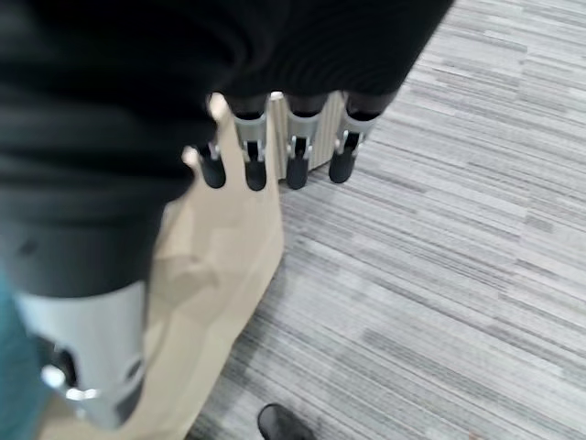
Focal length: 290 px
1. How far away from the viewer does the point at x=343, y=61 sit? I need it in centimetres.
7.2 cm
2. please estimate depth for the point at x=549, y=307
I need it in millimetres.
579 mm
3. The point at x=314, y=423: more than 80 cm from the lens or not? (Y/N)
N
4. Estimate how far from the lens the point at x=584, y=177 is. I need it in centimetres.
72.3 cm
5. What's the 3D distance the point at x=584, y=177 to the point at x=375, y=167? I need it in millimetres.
516 mm
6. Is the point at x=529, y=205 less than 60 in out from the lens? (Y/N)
Y
